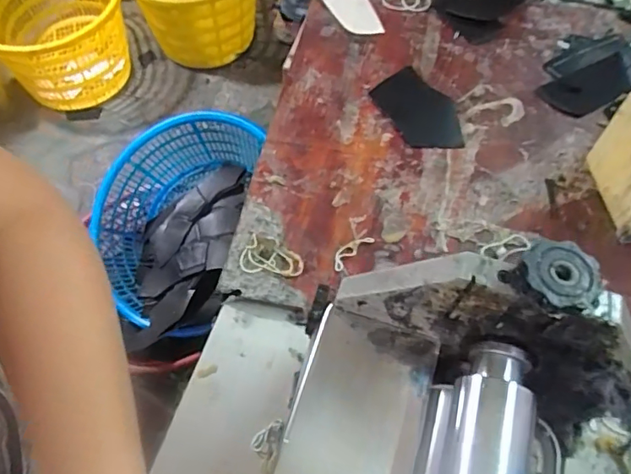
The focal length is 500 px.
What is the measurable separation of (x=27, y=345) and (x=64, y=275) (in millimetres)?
40

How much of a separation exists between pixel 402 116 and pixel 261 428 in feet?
1.387

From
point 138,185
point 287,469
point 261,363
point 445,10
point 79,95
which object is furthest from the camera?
point 79,95

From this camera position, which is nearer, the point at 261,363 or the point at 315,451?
the point at 315,451

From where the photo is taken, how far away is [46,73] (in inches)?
67.97

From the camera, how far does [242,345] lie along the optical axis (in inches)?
21.01

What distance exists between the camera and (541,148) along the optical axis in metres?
0.644

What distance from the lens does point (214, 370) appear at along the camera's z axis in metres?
0.518

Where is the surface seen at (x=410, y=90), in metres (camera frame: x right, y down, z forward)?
(0.128, -0.196, 0.690)

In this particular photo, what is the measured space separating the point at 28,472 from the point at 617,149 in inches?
25.23

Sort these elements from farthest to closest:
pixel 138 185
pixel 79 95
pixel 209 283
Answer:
pixel 79 95
pixel 138 185
pixel 209 283

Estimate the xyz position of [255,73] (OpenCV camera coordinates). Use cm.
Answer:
(-24.1, -65.4, 203.8)

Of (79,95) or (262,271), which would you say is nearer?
(262,271)

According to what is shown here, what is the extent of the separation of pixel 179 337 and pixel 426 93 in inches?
32.01

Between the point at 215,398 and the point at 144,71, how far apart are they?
174.1cm

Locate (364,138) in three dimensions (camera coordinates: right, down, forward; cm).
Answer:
(6.3, -12.6, 65.6)

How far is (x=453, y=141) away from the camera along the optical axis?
646mm

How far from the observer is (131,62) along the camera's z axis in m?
1.962

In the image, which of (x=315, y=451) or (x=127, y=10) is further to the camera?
(x=127, y=10)

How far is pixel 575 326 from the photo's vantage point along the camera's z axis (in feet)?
0.965

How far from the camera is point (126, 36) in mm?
1995

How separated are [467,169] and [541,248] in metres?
0.364

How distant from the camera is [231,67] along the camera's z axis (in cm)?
205.6
